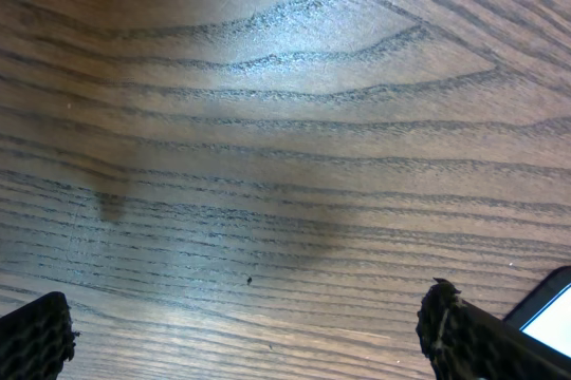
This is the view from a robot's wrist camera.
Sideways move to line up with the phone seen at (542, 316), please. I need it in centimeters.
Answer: right: 14.5
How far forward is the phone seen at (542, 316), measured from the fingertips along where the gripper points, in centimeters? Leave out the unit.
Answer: 4.8
